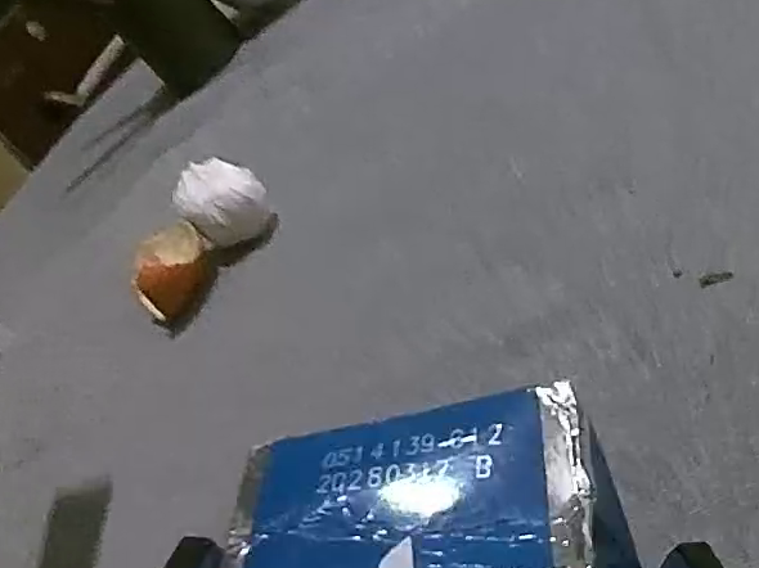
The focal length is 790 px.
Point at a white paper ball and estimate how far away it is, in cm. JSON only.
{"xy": [218, 198], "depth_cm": 37.5}
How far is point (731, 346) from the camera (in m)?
0.218
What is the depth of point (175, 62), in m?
0.583
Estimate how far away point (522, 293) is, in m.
0.275
